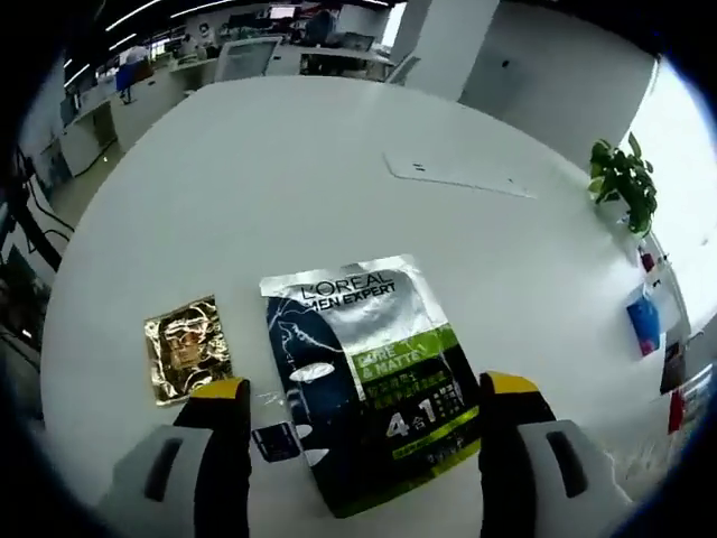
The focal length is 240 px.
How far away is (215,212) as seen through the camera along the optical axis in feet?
0.588

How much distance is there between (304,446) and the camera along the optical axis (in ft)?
0.304

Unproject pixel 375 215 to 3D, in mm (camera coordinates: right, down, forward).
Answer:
(12, -47, 210)

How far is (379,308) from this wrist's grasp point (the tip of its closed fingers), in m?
0.037

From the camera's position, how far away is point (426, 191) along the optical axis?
0.819 feet

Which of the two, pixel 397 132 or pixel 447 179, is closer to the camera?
pixel 447 179

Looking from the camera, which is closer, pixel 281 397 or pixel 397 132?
pixel 281 397

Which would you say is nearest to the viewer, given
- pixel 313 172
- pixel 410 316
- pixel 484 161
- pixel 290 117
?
pixel 410 316

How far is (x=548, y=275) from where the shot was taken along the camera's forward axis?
0.219 m

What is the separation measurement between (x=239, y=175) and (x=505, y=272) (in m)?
0.290

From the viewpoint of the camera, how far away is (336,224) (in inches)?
7.63

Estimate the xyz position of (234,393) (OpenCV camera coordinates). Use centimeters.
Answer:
(-5.4, 5.3, 7.8)

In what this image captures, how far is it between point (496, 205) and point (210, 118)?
0.496 meters

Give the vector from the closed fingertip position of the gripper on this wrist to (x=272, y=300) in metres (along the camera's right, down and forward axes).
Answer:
(-0.052, -0.031, 0.011)

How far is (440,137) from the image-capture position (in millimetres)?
374

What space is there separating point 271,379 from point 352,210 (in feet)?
0.500

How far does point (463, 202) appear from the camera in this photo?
25.4cm

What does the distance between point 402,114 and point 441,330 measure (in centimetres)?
44.5

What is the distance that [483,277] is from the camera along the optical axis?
193mm

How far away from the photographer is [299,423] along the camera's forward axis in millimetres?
100

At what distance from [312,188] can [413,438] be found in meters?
0.216

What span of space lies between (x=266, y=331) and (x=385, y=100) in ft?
1.853

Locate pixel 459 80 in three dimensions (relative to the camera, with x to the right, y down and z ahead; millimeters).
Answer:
(1093, -2121, 1870)

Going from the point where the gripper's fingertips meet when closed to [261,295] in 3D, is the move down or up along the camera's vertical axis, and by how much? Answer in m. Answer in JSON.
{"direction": "up", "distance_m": 0.034}

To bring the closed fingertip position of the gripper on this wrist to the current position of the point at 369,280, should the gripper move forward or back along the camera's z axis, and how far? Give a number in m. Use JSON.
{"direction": "forward", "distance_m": 0.037}

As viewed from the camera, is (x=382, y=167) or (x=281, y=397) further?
(x=382, y=167)

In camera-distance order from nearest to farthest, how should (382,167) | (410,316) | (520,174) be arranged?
(410,316)
(382,167)
(520,174)
